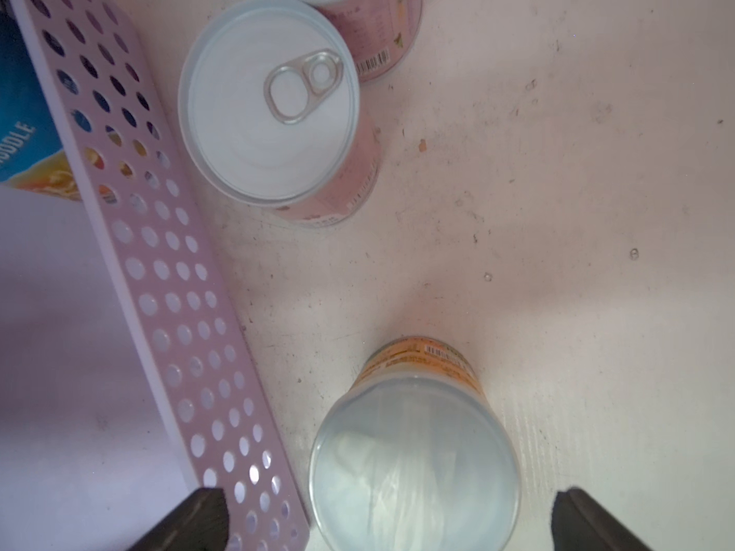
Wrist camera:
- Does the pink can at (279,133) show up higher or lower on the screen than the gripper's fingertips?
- higher
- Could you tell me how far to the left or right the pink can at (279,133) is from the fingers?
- left: 0.049 meters
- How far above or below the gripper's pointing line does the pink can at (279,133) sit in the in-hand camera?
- up: 0.085 meters
